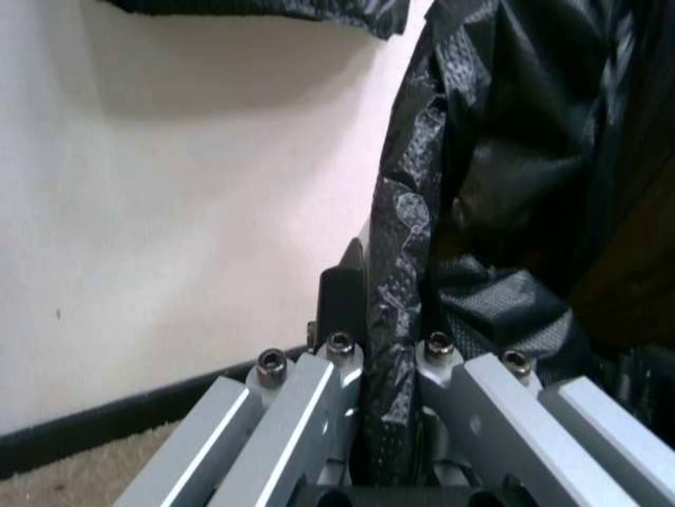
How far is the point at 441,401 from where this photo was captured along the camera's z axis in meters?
0.095

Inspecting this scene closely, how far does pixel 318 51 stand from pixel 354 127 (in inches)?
3.33

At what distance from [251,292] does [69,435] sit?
10.42 inches

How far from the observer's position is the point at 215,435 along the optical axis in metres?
0.075

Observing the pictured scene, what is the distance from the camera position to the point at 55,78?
0.281 metres

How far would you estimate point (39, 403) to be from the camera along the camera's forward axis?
0.400 metres

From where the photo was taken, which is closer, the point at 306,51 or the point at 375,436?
the point at 375,436

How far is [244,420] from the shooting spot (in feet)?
0.276

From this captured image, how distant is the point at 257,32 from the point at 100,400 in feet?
1.299

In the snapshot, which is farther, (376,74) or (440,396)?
(376,74)

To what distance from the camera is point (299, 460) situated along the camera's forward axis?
7.3 centimetres

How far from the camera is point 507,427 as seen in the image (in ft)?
0.233

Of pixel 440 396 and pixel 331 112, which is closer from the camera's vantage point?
pixel 440 396

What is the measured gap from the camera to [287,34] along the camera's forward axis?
35.3 centimetres

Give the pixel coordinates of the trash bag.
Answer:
(401, 232)

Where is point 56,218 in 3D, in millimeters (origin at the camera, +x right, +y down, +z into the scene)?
(-269, -26, 324)

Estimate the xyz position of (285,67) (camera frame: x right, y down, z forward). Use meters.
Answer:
(-0.055, -0.151, 0.366)

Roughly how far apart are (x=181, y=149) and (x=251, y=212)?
97mm
